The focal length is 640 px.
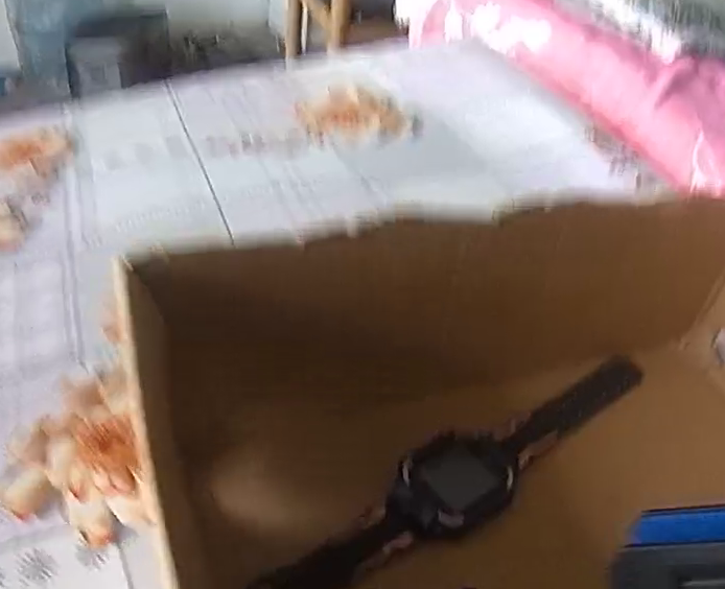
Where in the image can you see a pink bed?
(670, 102)

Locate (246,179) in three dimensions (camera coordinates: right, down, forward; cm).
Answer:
(-8.1, -8.3, 44.3)

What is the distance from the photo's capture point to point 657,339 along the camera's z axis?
0.34 metres

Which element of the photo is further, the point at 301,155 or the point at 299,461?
the point at 301,155

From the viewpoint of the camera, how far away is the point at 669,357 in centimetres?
34.0

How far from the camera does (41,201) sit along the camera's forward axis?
41.4 centimetres

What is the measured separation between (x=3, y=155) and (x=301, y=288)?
0.38 metres

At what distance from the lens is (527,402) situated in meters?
0.30

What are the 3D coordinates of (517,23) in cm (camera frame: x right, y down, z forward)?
(16.5, -31.8, 67.7)

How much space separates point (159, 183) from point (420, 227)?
268 mm

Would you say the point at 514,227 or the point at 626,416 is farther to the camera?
the point at 626,416

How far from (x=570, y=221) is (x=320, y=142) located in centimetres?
28.0

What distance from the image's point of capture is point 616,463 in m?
0.28

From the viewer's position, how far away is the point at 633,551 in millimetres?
144

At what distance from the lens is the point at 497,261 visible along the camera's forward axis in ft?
0.83

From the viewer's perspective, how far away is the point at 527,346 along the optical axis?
298mm

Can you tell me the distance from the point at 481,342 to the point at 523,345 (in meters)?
0.03

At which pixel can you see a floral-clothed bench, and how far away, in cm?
[10,425], 27.5 cm
